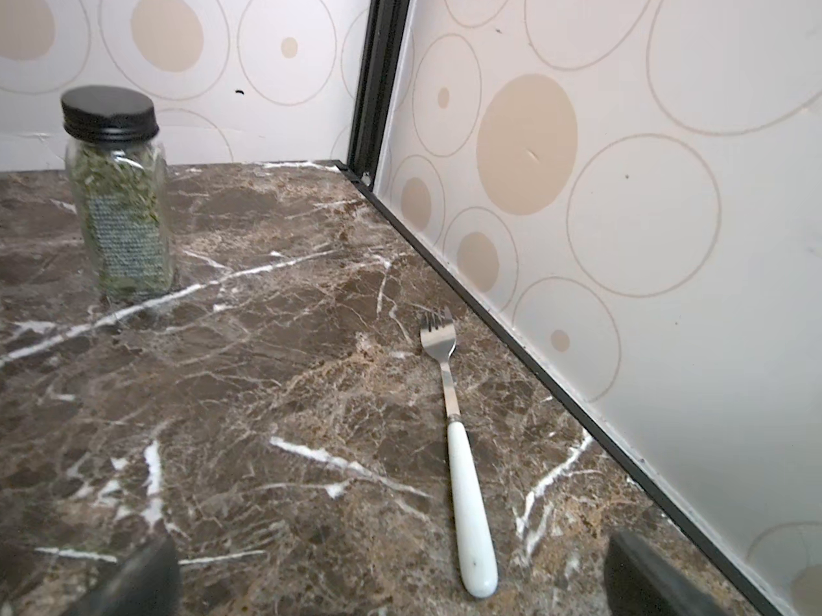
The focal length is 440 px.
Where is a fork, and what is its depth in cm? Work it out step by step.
Location: (456, 436)
Endpoints: (435, 319), (483, 598)
Apparent size = √((483 - 435)² + (598 - 319)²) = 283 px
Actual size ≈ 15.5 cm
Distance from the camera = focal length · actual size / apparent size = 440 · 15.5 / 283 = 24.1 cm
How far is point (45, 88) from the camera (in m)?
0.365
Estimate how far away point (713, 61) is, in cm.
25.0
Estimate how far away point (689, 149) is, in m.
0.268
